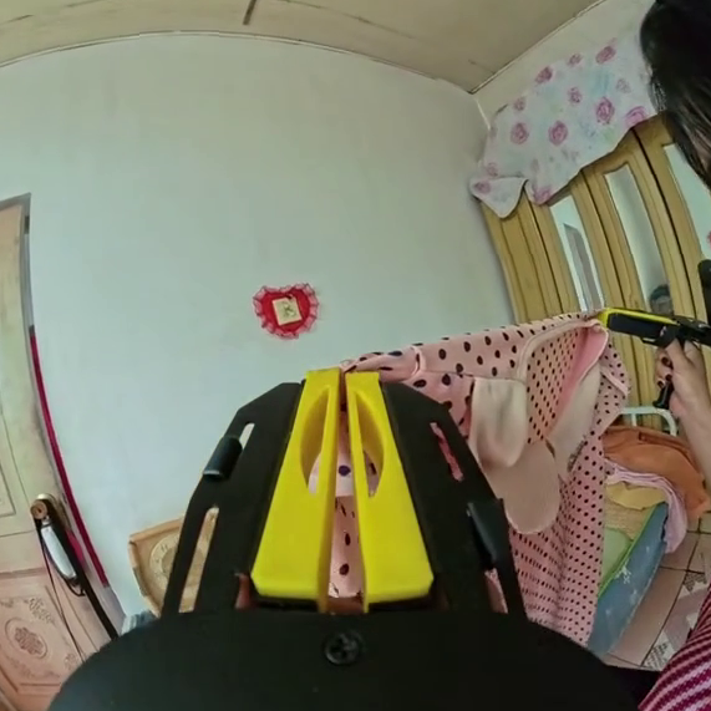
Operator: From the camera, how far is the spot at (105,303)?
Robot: 5.1 feet
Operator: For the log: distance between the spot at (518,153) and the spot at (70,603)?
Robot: 14.6 feet
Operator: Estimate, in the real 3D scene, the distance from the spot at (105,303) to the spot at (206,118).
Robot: 4.6 feet
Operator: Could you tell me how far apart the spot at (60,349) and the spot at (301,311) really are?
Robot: 4.5 feet
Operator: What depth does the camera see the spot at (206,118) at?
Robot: 6.4 feet
